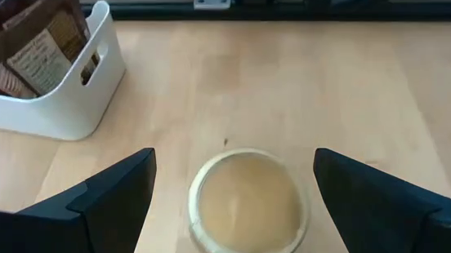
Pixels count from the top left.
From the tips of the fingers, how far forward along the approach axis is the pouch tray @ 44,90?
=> 122 mm
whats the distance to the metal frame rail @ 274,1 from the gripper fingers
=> 318 mm
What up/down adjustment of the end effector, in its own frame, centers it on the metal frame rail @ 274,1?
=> up: 82 mm
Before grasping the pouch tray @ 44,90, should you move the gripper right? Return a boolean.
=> false
